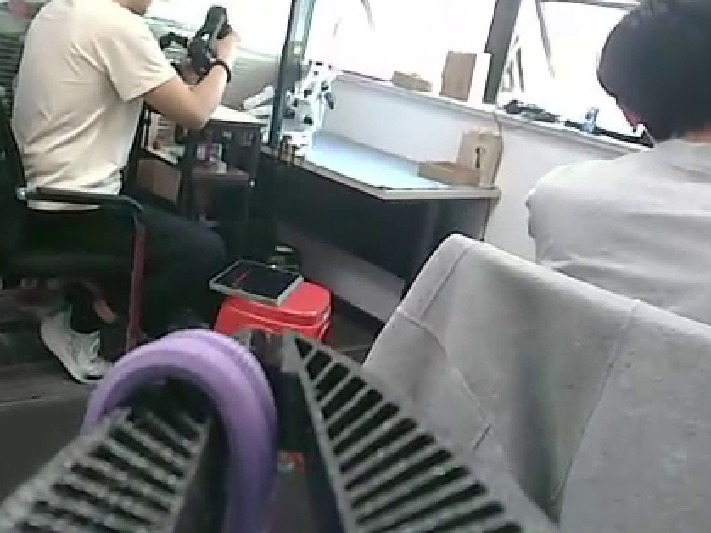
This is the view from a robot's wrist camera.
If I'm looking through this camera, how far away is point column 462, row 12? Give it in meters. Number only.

2.938

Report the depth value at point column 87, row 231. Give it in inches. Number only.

79.5

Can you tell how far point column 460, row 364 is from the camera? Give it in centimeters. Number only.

75.8

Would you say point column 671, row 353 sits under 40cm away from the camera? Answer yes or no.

No

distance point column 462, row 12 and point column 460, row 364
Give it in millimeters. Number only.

2455

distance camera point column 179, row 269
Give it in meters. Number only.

2.072

